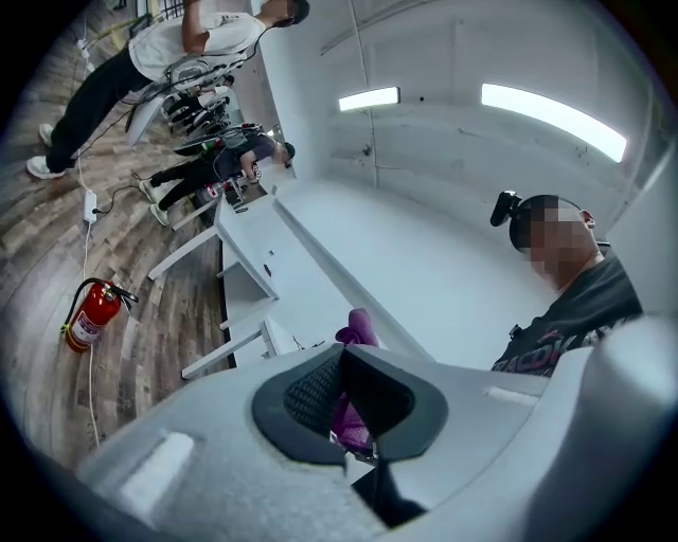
| measured depth of the spot at pixel (295, 156) | 10 feet |
| lens-to-spot at pixel (296, 332) distance | 4 feet |
| estimated depth of the spot at pixel (427, 182) | 6 feet |
| sensor-to-spot at pixel (343, 214) distance | 7 feet |
| depth to the spot at pixel (217, 164) | 4 feet |
| the spot at pixel (329, 269) vs the purple cloth at (358, 326) nearer camera | the purple cloth at (358, 326) |
| the spot at pixel (417, 232) camera range | 6 feet |
